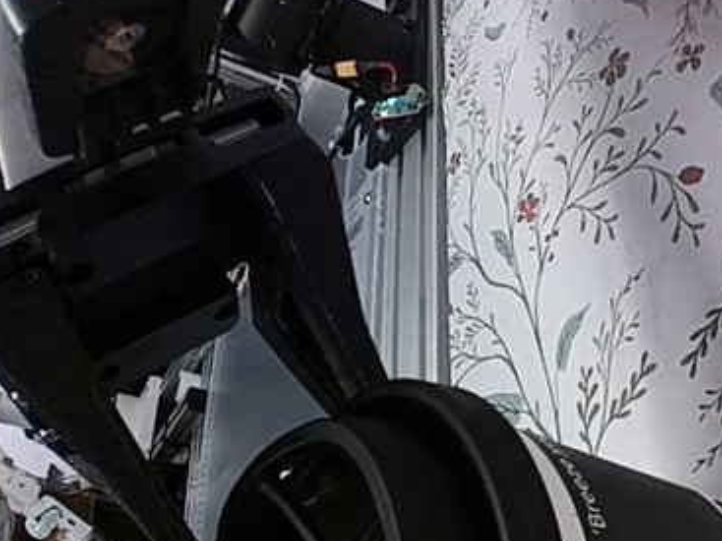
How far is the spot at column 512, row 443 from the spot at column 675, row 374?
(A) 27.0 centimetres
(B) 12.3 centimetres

B

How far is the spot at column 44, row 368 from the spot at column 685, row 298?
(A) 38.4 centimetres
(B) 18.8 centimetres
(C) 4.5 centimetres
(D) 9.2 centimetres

B

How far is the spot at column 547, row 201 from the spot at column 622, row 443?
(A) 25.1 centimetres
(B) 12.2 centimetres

B

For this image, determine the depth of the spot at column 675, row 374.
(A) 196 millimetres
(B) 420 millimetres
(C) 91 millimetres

A

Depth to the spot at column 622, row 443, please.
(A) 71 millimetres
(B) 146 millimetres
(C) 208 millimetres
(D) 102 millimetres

C

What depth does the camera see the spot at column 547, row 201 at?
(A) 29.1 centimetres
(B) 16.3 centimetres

A

